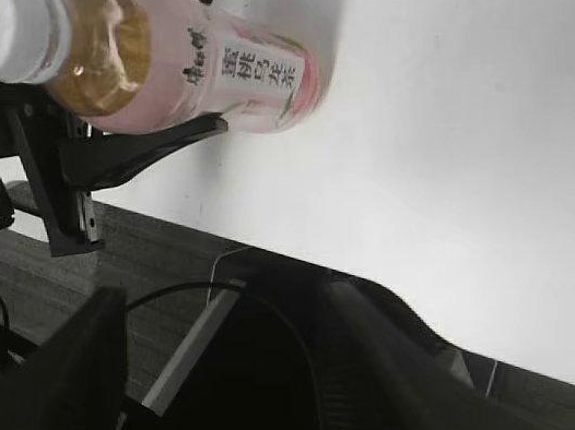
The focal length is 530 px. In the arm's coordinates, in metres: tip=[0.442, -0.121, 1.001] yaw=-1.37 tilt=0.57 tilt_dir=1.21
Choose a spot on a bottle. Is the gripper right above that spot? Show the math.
Bottle: at (204, 74)
Going straight down, the gripper lands at: (396, 209)
Error right in the picture ≈ -0.046 m
Error up in the picture ≈ 0.065 m
Picture right, in the arm's axes = (cos(yaw), sin(yaw)) = (cos(-1.37), sin(-1.37)) = (0.199, -0.980)
Picture up, in the arm's axes = (-sin(yaw), cos(yaw)) = (0.980, 0.199)
Move = error right × picture right + error up × picture up = -0.046 × (0.199, -0.980) + 0.065 × (0.980, 0.199) = (0.055, 0.058) m
Goal = tip + move = (0.442, -0.121) + (0.055, 0.058) = (0.497, -0.063) m
Distance to move = √(0.055² + 0.058²) = 0.080 m
Lined up (within 0.02 m)? 0.080 ≥ 0.02, so no
